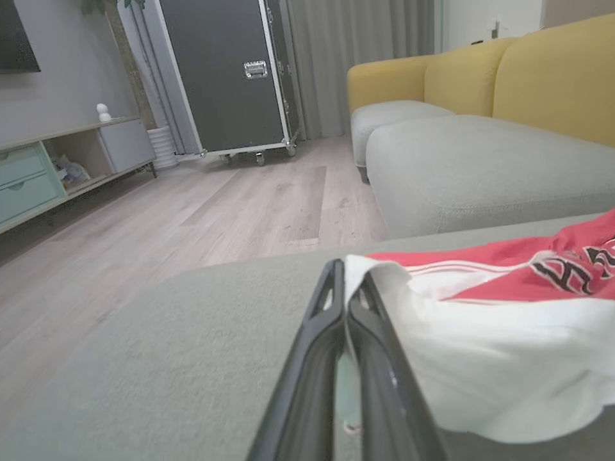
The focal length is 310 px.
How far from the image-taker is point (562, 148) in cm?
67.7

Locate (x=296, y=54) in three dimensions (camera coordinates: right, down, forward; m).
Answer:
(-0.108, -1.783, 3.243)

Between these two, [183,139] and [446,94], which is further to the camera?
[183,139]

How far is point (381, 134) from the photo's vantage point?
51.63 inches

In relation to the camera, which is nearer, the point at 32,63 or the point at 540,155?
the point at 540,155

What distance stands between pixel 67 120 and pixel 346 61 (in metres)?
2.45

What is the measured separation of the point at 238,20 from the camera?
2.20 m

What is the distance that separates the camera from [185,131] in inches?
138.54

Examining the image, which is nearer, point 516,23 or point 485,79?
point 485,79

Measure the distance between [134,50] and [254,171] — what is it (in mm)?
1930

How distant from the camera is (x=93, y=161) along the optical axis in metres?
2.27

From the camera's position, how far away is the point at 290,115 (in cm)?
273.6

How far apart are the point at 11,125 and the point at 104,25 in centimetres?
143.2

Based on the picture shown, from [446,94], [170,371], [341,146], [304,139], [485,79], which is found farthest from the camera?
[304,139]

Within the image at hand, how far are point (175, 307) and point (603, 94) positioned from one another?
1128mm

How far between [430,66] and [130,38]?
2.78 meters

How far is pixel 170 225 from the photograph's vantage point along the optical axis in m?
1.67

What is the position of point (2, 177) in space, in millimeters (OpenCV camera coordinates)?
(-1422, -246, 1565)

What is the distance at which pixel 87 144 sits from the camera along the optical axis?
222.5 centimetres

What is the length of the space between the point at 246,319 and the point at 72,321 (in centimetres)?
100.9

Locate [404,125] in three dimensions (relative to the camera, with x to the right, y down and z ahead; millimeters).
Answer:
(402, -438, 1277)

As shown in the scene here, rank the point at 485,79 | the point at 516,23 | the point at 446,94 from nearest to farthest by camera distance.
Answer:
the point at 485,79
the point at 516,23
the point at 446,94

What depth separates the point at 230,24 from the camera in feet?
7.25
